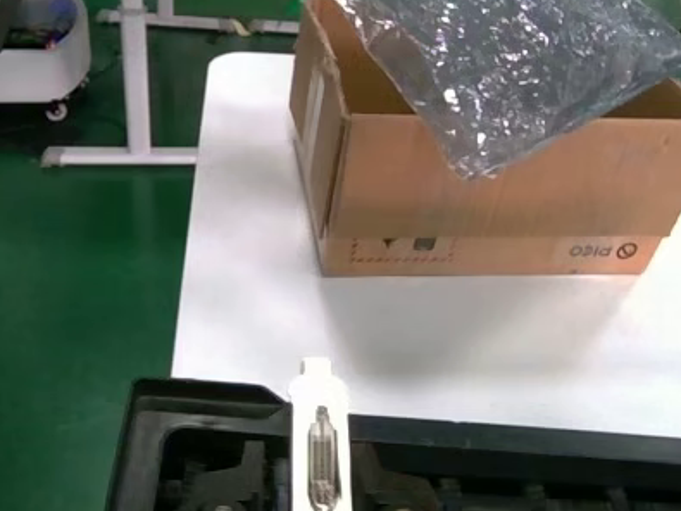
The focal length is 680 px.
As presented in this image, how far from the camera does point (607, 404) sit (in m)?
0.54

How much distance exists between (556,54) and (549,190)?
0.729 ft

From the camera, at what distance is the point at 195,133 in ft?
6.72

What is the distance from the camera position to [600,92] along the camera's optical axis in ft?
1.25

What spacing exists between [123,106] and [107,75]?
214 mm

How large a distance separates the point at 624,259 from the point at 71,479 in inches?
38.22

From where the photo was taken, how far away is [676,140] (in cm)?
55.8

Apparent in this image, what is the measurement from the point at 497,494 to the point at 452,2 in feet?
0.79

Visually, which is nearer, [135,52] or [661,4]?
[135,52]

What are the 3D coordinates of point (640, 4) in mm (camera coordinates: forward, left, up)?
(436, -189, 159)

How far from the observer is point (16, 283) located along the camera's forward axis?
1471 mm

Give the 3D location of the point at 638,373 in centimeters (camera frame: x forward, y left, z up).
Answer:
(57.2, -23.7, -9.4)

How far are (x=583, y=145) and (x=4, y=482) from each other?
107.9 centimetres

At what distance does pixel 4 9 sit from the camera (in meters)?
1.94

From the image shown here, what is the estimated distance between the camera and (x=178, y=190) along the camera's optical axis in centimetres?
181.6

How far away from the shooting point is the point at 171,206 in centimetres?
175.9

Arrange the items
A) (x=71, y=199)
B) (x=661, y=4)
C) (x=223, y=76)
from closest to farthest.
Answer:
1. (x=223, y=76)
2. (x=71, y=199)
3. (x=661, y=4)

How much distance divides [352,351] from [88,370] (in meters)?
0.95

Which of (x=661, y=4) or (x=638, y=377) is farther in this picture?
(x=661, y=4)

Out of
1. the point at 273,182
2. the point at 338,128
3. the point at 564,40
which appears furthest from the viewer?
the point at 273,182

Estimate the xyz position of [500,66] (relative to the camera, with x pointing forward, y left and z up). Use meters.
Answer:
(0.345, -0.080, 0.096)

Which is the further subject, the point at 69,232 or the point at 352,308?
the point at 69,232

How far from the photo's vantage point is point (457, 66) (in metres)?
0.33
